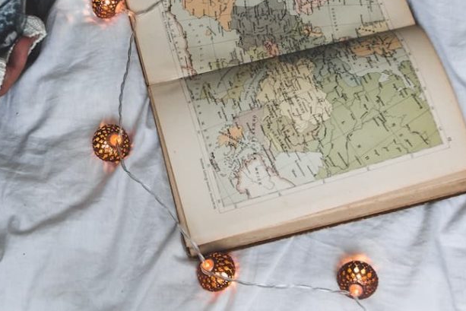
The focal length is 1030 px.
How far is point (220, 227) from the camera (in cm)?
77.6
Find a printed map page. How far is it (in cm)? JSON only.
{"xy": [309, 116], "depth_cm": 80.0}
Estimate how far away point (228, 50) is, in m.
0.84
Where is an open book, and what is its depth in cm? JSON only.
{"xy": [288, 75], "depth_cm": 81.6}
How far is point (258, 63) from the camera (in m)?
0.83
